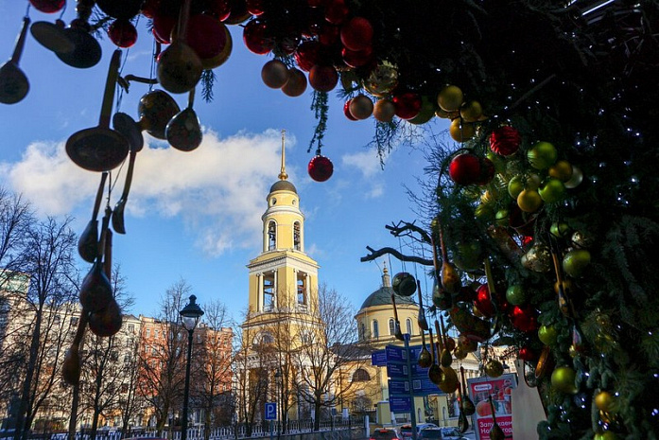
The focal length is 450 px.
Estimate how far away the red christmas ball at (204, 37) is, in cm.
150.5
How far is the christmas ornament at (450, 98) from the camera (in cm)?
231.8
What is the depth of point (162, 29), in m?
1.68
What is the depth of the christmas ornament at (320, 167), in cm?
269.7
